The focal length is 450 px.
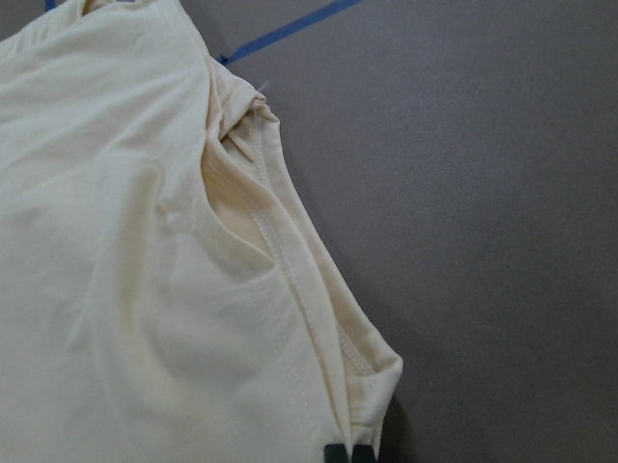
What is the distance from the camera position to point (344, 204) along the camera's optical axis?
22.6 centimetres

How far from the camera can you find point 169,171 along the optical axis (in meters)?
0.258

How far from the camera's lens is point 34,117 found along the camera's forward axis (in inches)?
11.99

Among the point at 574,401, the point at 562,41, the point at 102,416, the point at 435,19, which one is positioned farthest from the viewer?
the point at 435,19

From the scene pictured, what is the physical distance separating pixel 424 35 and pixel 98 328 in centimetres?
23.4

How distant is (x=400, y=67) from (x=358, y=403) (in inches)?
7.10

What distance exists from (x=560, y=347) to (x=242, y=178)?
0.529 feet

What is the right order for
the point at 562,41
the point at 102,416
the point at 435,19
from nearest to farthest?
the point at 102,416 < the point at 562,41 < the point at 435,19

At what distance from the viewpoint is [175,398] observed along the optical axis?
0.197m

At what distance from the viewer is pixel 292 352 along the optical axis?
0.633 ft

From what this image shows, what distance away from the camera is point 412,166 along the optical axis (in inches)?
8.83

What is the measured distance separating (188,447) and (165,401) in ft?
0.071

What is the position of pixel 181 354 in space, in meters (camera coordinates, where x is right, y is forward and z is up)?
(-0.060, 0.206, -0.057)

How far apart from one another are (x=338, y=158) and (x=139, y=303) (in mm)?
125

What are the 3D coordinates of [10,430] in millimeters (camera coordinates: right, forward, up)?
(-146, 216, -98)

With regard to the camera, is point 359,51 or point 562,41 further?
point 359,51

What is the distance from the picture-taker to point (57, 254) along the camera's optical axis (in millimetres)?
246

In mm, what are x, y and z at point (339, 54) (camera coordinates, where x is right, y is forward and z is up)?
(18, 268, 106)

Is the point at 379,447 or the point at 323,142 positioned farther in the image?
the point at 323,142

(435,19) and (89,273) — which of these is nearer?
(89,273)

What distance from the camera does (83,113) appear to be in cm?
29.6

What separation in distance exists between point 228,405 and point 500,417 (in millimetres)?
111

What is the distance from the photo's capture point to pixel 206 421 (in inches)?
7.60
